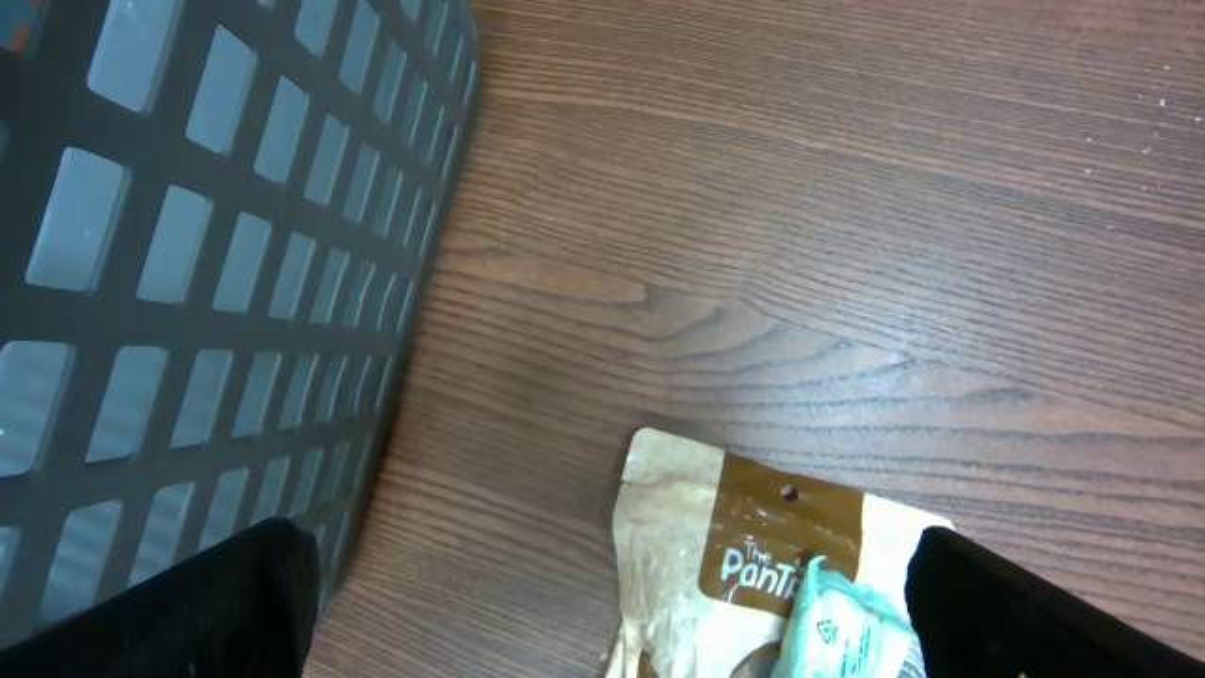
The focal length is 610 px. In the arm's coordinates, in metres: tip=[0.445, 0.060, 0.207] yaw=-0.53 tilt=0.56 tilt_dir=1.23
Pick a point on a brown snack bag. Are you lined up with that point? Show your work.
Brown snack bag: pixel (725, 520)
Spot straight below the gripper: (650, 449)
Gap right in the image: about 0.035 m
Gap up in the image: about -0.030 m
Image right, in the arm's axes = (cos(yaw), sin(yaw)) = (cos(-0.53), sin(-0.53)) = (0.863, -0.506)
Image up, in the arm's axes = (-sin(yaw), cos(yaw)) = (0.506, 0.863)
Move = gap right * image right + gap up * image up = 0.035 * (0.863, -0.506) + (-0.030) * (0.506, 0.863) = (0.015, -0.044) m
New position = tip + move = (0.445, 0.060) + (0.015, -0.044) = (0.460, 0.016) m
Length of the move = sqrt(0.015^2 + (-0.044)^2) = 0.046 m
Lined up (within 0.02 m)? 0.046 >= 0.02, so no
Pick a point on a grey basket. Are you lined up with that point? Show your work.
Grey basket: pixel (236, 132)
Spot straight below the gripper: (650, 449)
Gap right in the image: about -0.089 m
Gap up in the image: about 0.085 m
Image right, in the arm's axes = (cos(yaw), sin(yaw)) = (cos(-0.53), sin(-0.53)) = (0.863, -0.506)
Image up, in the arm's axes = (-sin(yaw), cos(yaw)) = (0.506, 0.863)
Move = gap right * image right + gap up * image up = -0.089 * (0.863, -0.506) + 0.085 * (0.506, 0.863) = (-0.034, 0.118) m
New position = tip + move = (0.445, 0.060) + (-0.034, 0.118) = (0.411, 0.178) m
Length of the move = sqrt((-0.034)^2 + 0.118^2) = 0.123 m
Lined up (within 0.02 m)? 0.123 >= 0.02, so no
